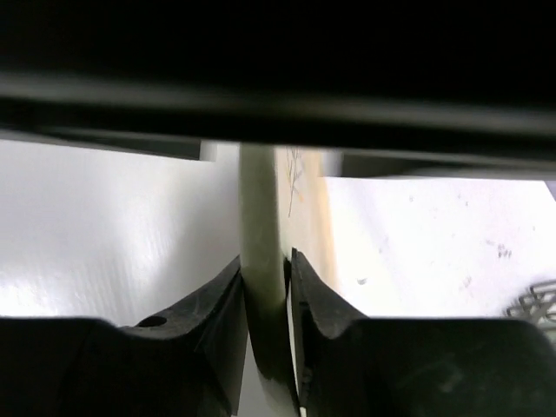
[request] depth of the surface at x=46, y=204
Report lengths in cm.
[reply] 22.5 cm
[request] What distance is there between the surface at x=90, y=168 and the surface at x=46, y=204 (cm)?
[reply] 3.7 cm
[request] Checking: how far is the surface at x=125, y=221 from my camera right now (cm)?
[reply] 24.0 cm
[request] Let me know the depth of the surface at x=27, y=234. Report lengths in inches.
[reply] 8.5 in
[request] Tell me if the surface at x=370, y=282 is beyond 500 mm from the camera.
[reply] no
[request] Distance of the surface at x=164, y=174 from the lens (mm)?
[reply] 263 mm
